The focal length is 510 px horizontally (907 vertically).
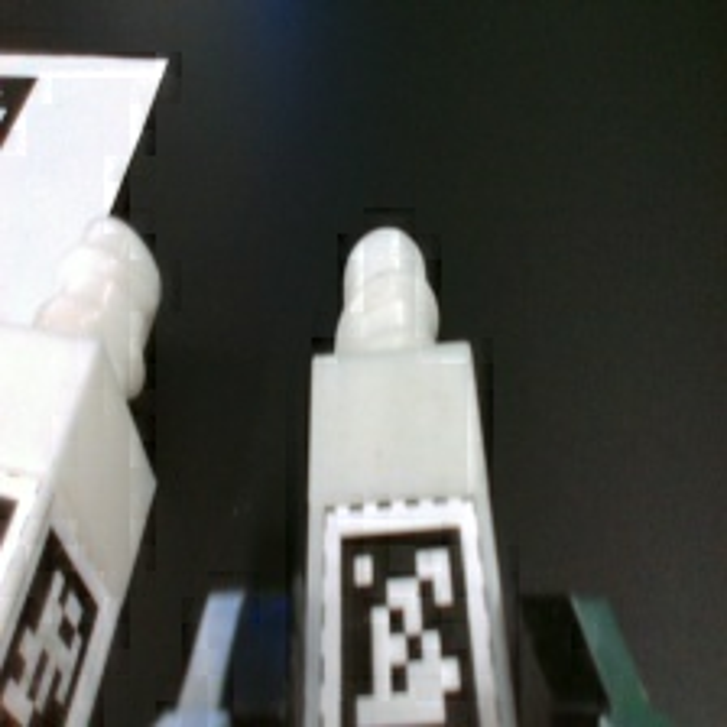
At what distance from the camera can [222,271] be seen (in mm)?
154

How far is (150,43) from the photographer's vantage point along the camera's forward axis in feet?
0.67

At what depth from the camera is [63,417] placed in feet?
0.32

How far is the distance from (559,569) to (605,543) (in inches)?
0.45

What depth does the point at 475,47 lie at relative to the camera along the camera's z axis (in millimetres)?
195

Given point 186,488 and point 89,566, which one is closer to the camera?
point 89,566

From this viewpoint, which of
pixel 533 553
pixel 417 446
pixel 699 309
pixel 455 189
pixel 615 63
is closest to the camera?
pixel 417 446

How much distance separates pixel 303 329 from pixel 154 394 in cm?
4.1

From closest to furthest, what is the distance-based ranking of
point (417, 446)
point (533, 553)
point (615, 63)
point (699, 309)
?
point (417, 446)
point (533, 553)
point (699, 309)
point (615, 63)

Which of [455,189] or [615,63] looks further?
[615,63]

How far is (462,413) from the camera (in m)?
0.09

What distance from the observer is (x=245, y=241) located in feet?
0.52

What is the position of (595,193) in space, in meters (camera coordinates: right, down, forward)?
(0.071, -0.029, 0.161)

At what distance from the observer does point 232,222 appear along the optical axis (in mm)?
162

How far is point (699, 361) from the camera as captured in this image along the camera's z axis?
0.14 metres

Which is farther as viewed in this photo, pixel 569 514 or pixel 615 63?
pixel 615 63

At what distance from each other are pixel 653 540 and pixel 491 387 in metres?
0.04

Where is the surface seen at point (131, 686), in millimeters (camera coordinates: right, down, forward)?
(-50, 39, 108)

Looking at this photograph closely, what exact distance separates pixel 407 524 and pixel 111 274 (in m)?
0.08

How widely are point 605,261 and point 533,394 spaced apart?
0.124 feet

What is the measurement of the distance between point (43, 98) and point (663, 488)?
21.5 cm

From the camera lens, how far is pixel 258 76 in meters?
0.19

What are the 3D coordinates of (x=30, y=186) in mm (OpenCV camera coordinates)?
(-113, -32, 172)
